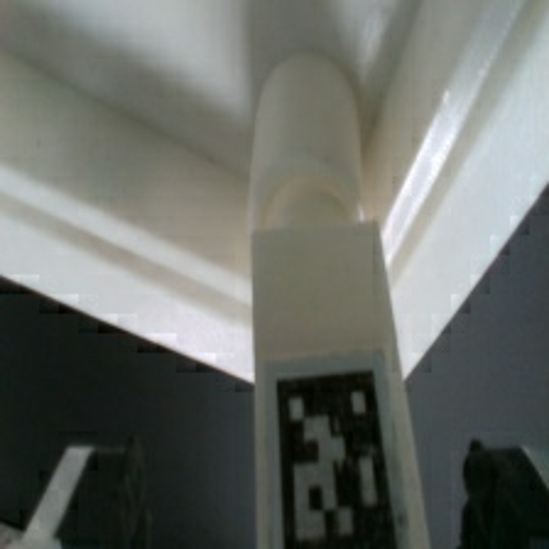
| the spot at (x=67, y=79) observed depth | 12.3 cm |
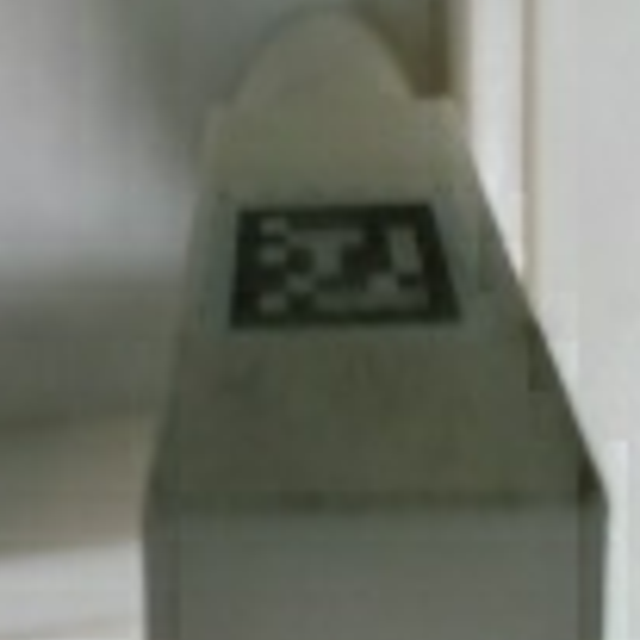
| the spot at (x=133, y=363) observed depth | 15.6 cm |
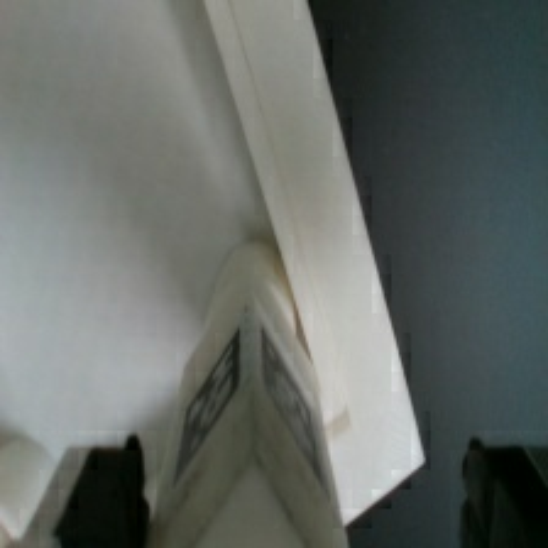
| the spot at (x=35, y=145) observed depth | 14.5 cm |
